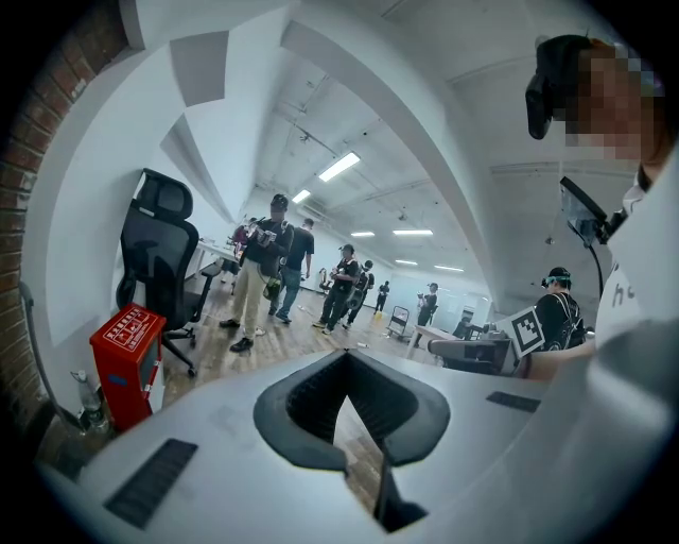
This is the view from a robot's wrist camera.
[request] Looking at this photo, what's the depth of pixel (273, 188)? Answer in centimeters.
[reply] approx. 491.4 centimeters
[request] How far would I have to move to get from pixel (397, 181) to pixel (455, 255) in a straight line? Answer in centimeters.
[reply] approx. 381.7 centimeters
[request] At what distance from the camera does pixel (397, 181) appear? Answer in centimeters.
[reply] approx. 316.2 centimeters
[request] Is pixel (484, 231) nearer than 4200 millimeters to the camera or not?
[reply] yep
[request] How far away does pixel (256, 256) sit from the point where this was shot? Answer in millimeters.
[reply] approx. 1466 millimeters
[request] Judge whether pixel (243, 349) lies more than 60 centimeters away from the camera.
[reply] yep
